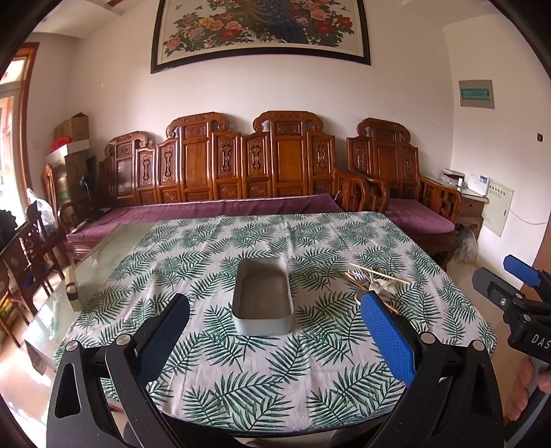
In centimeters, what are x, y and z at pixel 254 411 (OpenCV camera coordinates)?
(-3.3, 27.9, 24.7)

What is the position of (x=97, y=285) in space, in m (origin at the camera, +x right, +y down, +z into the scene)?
(-0.570, 0.162, 0.488)

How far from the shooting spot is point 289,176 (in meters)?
1.511

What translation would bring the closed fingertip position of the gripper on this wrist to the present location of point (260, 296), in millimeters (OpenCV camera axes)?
(-35, 114, 363)

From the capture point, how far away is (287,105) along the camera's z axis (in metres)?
1.382

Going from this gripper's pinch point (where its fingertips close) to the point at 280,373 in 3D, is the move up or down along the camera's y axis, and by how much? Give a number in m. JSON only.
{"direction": "down", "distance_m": 0.210}

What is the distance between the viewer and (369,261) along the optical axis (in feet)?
2.014

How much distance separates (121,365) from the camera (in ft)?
0.166

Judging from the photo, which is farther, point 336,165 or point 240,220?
point 336,165

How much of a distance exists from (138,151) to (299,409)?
6.327 feet

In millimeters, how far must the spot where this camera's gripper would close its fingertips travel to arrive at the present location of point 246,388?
279

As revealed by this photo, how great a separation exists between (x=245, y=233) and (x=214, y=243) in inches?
4.85

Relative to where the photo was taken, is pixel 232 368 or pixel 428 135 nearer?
pixel 232 368

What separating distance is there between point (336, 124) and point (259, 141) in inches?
24.36

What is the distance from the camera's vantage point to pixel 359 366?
0.313 meters

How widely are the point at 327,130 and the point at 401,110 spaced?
2.419 ft

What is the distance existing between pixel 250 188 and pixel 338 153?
735 millimetres

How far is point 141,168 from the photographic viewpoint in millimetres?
1452

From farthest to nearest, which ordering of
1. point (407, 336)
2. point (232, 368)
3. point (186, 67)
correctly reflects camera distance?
point (186, 67), point (232, 368), point (407, 336)

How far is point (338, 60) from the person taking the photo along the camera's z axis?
3.931ft

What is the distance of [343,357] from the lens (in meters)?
0.336

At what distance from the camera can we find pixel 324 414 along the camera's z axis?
9.40 inches

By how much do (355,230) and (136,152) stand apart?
174.7 centimetres

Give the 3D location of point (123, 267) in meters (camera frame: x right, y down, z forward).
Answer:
(-0.517, 0.113, 0.579)

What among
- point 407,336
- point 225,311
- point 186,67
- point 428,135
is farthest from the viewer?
point 428,135

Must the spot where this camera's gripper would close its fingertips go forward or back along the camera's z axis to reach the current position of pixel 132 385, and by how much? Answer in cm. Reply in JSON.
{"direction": "back", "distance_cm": 8.7}

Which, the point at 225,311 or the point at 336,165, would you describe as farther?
the point at 336,165
